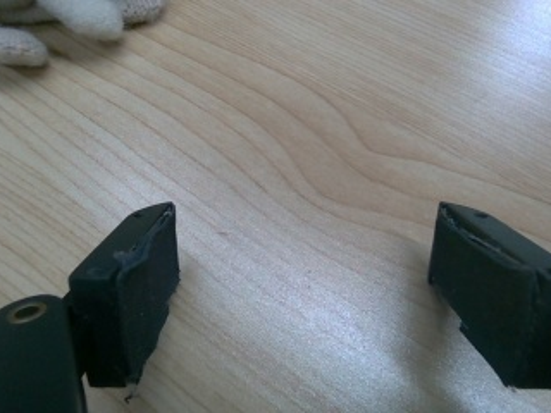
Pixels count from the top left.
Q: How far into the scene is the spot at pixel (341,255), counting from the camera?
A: Approximately 11.3 cm.
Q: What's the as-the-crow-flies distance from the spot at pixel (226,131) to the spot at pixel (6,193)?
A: About 7.4 cm apart.
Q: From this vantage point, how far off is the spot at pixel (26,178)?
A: About 12.1 cm from the camera.
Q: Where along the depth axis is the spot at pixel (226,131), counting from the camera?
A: 13.3 cm, roughly.
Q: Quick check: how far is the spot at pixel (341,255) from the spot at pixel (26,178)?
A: roughly 10.5 cm
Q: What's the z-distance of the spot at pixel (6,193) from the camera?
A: It's 11.9 cm away.
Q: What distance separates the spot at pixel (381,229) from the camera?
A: That's 11.7 cm.
